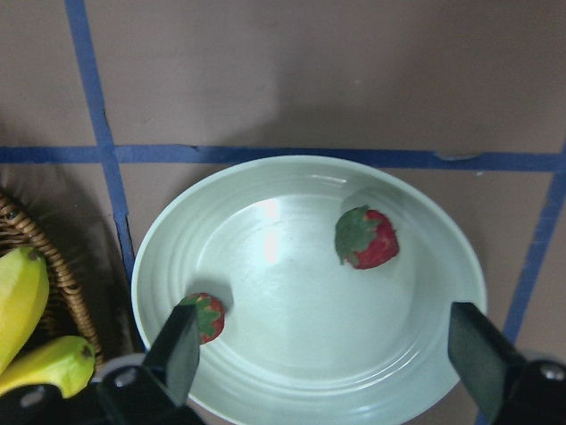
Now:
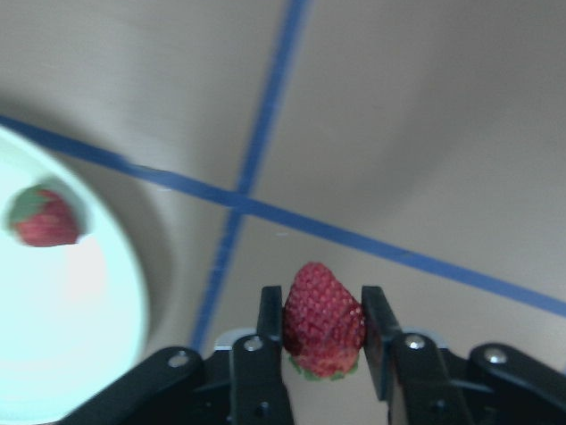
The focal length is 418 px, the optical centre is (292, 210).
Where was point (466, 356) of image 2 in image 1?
out of view
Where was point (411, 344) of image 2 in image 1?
on the gripper
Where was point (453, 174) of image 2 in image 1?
out of view
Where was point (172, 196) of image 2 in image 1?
[489, 178]
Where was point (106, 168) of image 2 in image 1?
[416, 169]
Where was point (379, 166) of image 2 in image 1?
out of view
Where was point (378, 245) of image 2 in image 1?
out of view
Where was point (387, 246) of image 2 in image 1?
out of view
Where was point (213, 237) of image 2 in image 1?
[537, 208]
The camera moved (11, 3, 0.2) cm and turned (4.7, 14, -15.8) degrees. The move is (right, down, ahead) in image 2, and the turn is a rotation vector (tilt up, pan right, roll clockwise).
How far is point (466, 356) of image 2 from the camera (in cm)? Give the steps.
In image 1: out of view, so can't triangulate
Estimated depth: about 26.9 cm
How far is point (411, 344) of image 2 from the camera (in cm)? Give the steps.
In image 1: it moves with the camera, so can't triangulate
Estimated depth: about 11.1 cm
